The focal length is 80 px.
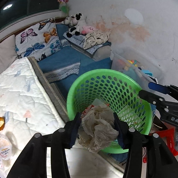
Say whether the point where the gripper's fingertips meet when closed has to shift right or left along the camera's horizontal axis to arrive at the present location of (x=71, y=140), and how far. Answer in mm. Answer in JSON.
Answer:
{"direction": "left", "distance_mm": 28}

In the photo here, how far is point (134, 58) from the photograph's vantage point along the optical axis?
704 mm

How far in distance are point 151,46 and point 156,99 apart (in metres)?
0.714

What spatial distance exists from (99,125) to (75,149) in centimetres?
10.9

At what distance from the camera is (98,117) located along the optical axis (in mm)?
90

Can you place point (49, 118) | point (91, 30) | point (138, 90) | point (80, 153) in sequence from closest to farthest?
point (80, 153), point (49, 118), point (138, 90), point (91, 30)

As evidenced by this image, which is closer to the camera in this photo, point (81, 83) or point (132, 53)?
point (81, 83)

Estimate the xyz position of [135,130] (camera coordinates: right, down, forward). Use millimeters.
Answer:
(47, 42, 69)

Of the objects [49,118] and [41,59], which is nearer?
[49,118]

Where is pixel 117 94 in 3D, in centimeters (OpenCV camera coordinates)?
(12.3, 2.2, 35.4)

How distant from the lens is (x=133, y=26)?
538 mm

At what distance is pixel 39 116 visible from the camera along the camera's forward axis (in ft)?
0.578

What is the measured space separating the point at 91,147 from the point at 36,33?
43.18 inches

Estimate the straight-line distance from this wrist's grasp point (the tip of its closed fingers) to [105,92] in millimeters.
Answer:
256

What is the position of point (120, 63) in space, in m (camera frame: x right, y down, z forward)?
(0.217, -0.179, 0.536)

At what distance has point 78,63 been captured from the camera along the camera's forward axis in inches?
31.62

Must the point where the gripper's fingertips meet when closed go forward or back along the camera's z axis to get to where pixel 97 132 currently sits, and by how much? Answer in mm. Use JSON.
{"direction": "back", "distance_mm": 46}

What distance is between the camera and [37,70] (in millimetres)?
293

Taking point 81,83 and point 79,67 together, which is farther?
point 79,67

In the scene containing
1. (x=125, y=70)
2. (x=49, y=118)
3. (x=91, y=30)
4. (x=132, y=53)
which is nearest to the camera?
(x=49, y=118)

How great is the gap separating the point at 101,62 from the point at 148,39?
1.750ft

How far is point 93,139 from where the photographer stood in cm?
8.7

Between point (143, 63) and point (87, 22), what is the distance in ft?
2.927

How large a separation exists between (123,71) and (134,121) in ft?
1.263

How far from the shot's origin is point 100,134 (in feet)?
0.268

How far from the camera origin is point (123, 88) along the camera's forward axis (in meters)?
0.320

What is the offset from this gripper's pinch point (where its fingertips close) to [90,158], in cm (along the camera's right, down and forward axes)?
(-1.0, 10.0, 0.2)
